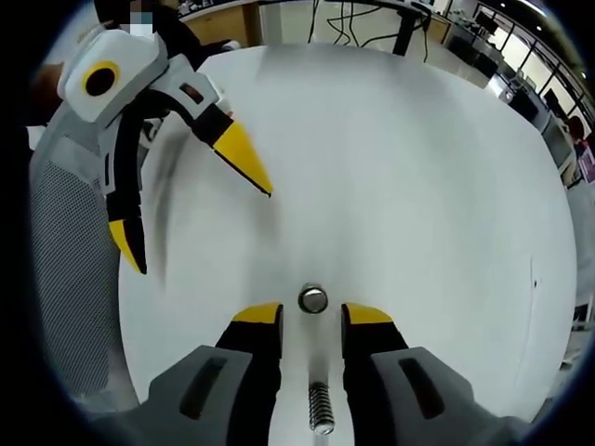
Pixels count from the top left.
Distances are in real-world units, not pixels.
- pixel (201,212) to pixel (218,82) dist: 8.9 inches
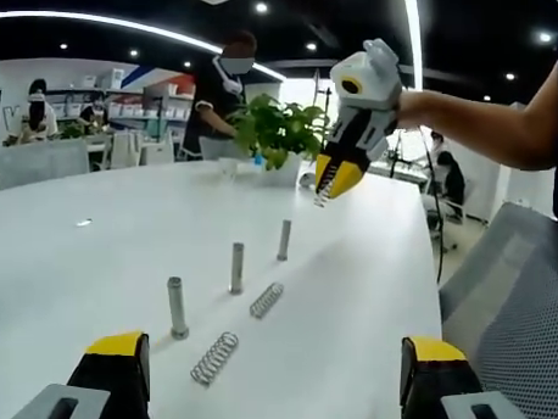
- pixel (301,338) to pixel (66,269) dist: 11.8 inches
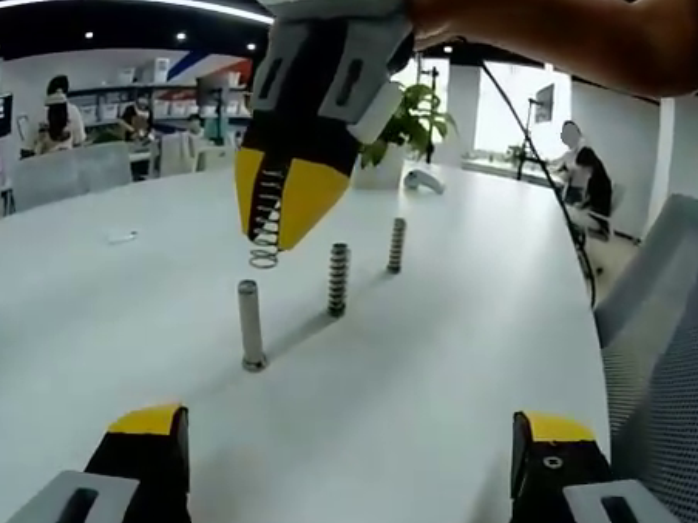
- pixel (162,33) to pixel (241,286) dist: 211.7 inches
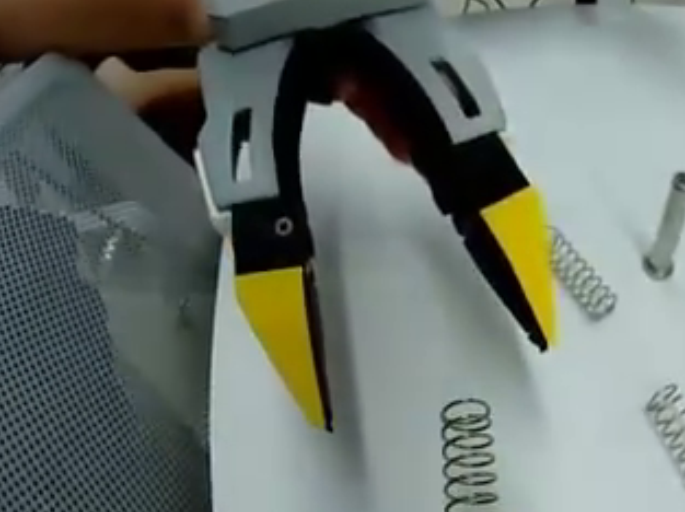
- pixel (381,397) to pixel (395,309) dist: 1.8 inches
